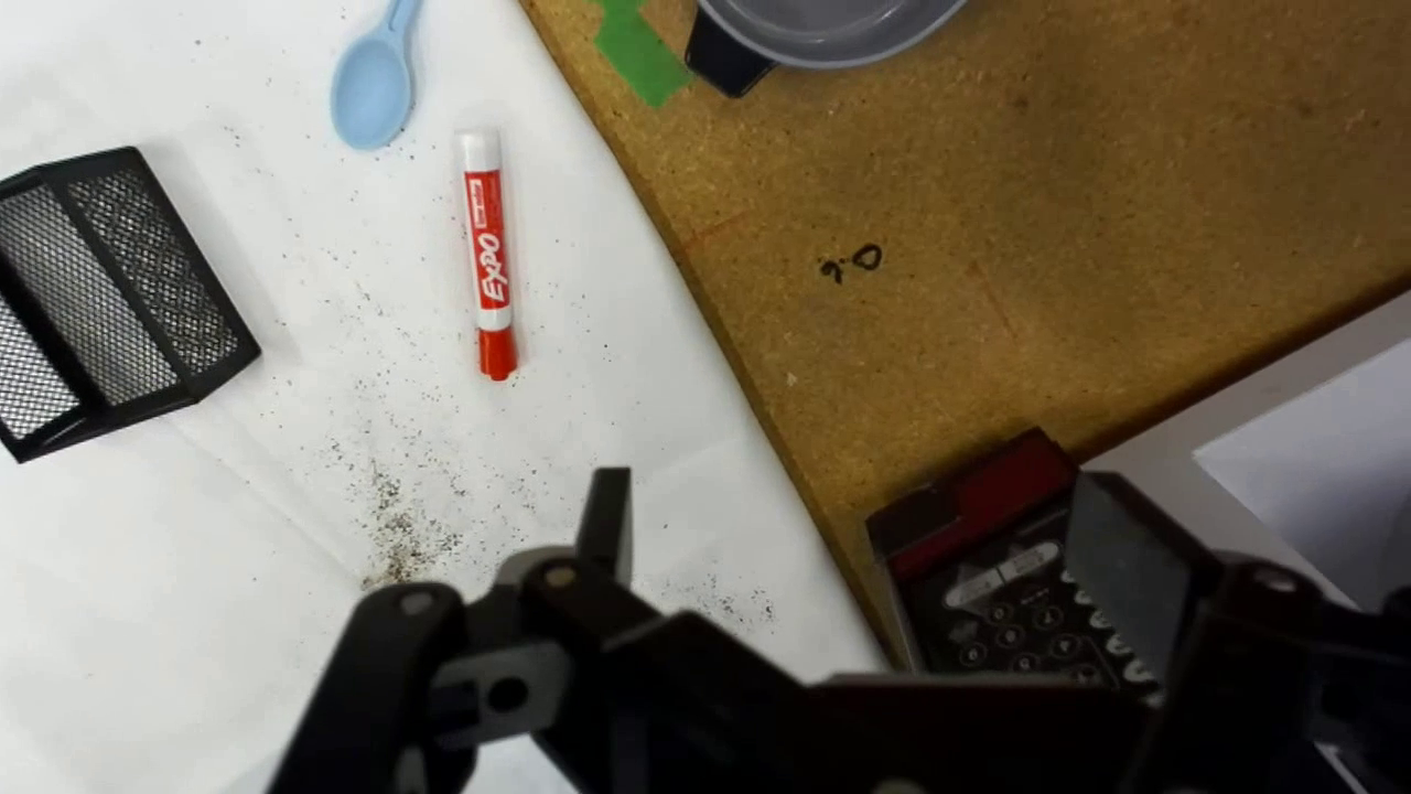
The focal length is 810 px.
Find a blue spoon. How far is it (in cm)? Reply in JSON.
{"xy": [375, 70], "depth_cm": 35.3}
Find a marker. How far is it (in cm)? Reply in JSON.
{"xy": [482, 139], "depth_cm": 35.6}
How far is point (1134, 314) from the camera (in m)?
0.400
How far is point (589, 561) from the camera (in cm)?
12.1
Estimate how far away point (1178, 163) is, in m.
0.369
